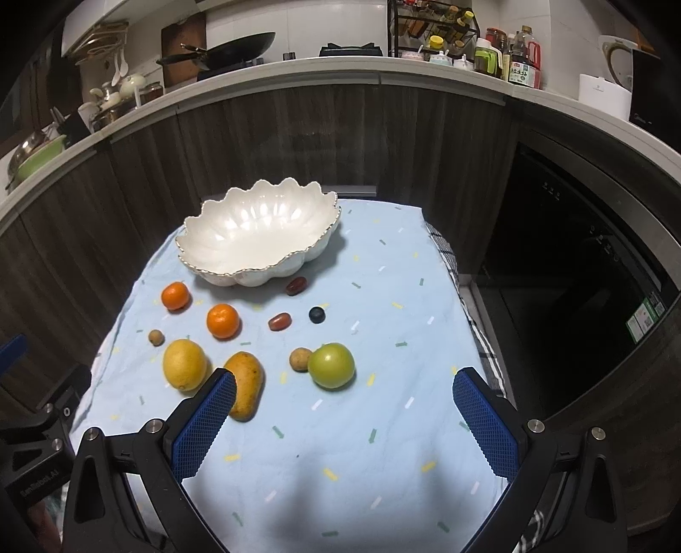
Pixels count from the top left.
**Question:** check: width of the green apple < 32 mm? Return a boolean.
**Answer:** false

**Question:** depth check: the mango vs the white scalloped bowl, which is farther
**Answer:** the white scalloped bowl

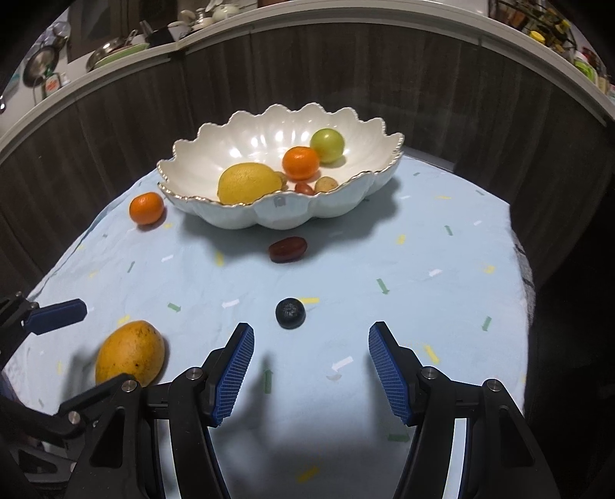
**Question:** check: width of the blueberry < 50 mm? Return a boolean.
**Answer:** true

**Question:** depth check: the blueberry vs the lemon, which is farther
**Answer:** the lemon

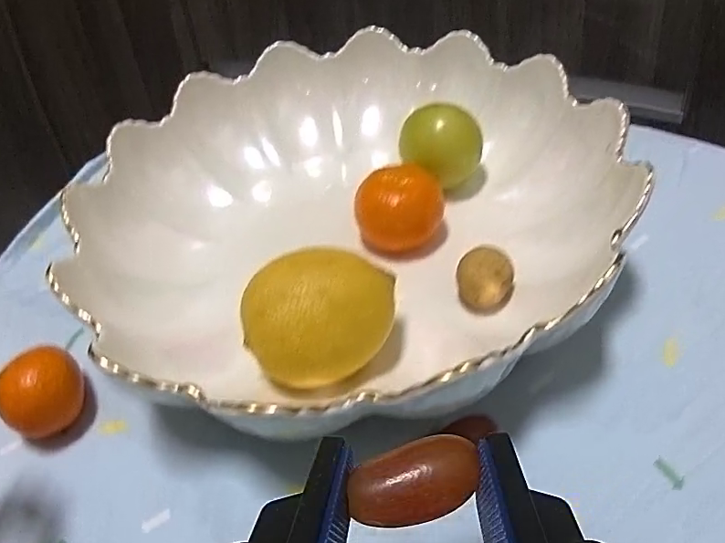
**Question:** check: width of the small tan fruit seen at (484,276) < 52 mm? Return a boolean.
**Answer:** true

**Question:** depth check: the white scalloped bowl vs the orange, which is farther
**Answer:** the white scalloped bowl

